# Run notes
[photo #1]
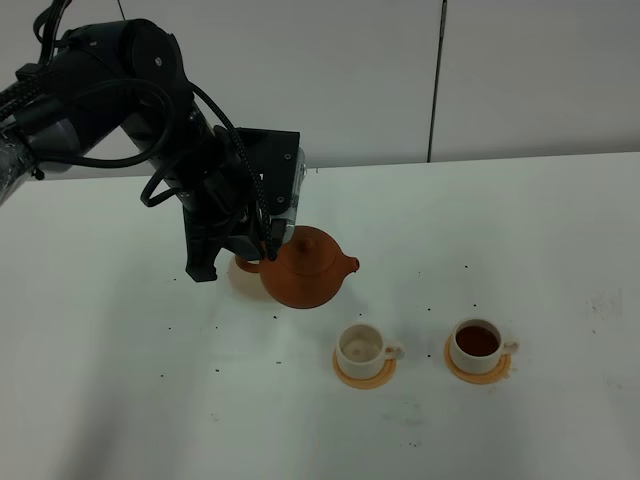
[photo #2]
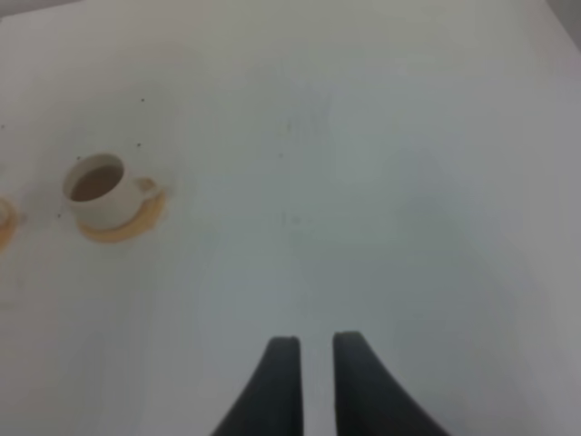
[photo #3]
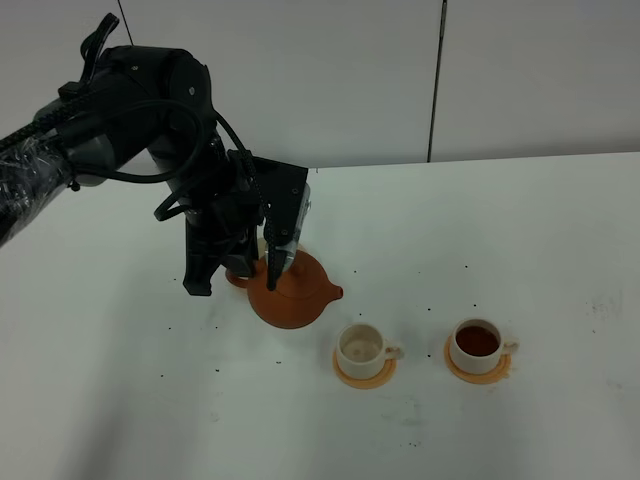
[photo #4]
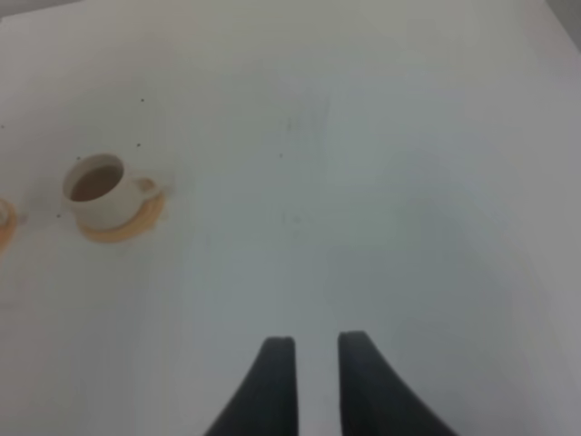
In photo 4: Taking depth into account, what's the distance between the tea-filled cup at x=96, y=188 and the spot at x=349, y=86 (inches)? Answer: Close to 10.4 inches.
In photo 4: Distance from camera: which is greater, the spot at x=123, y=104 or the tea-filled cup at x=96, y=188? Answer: The spot at x=123, y=104.
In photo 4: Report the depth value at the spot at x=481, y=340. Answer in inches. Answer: Close to 14.7 inches.
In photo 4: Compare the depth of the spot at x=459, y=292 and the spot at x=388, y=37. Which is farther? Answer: The spot at x=388, y=37.
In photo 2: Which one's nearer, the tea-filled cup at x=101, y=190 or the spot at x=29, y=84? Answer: The tea-filled cup at x=101, y=190 is closer.
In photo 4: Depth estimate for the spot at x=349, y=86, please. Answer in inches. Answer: It's roughly 21.8 inches from the lens.
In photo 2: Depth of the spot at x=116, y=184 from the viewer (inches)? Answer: 18.1 inches from the camera.
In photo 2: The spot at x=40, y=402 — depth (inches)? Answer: Its depth is about 14.9 inches.
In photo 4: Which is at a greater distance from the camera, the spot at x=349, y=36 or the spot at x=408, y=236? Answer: The farther one is the spot at x=349, y=36.
